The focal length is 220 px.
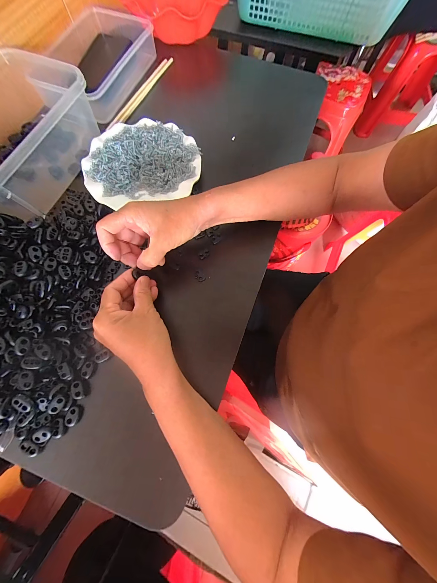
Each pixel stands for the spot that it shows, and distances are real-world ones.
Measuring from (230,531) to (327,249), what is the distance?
121.5 cm

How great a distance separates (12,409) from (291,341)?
387 millimetres

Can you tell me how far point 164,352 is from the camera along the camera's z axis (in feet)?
0.77

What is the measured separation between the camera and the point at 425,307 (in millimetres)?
180

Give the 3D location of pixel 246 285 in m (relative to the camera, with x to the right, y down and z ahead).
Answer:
(0.041, -0.009, 0.317)

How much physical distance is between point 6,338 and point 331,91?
130.9 centimetres

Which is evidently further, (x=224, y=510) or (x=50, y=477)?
(x=50, y=477)

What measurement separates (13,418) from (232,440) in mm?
244

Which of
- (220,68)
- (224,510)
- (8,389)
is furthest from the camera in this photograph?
(220,68)

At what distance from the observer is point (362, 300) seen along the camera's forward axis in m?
0.26

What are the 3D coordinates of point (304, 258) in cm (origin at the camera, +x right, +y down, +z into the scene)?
(50.0, -19.1, 127.5)

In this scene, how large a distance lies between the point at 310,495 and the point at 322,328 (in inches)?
16.74

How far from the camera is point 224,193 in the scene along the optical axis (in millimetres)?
267

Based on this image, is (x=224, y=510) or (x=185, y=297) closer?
(x=224, y=510)

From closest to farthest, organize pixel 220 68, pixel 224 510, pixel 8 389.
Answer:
pixel 224 510, pixel 8 389, pixel 220 68

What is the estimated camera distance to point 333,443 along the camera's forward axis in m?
0.21

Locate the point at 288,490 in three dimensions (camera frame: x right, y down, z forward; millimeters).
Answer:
(160, 455, 501)

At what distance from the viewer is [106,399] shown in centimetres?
27.5

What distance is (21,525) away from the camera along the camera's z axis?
0.36m

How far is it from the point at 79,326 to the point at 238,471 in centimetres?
24.8

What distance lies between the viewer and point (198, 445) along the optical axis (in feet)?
0.68

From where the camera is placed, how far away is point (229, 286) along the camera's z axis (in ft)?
1.04
